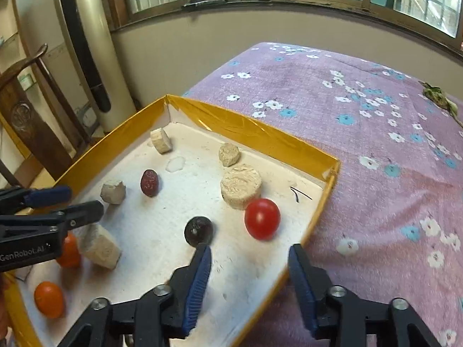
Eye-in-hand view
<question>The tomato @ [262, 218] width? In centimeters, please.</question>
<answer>Around 2.8 centimeters, I'd say.</answer>
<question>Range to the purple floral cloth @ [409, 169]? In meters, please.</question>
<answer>Roughly 0.214 meters from the viewpoint.</answer>
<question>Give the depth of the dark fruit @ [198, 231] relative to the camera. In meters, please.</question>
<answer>Around 0.163 meters.</answer>
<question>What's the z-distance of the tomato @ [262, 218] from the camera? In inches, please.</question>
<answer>6.3 inches, roughly.</answer>
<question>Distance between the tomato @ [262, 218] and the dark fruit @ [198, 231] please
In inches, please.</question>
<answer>2.0 inches or so.</answer>
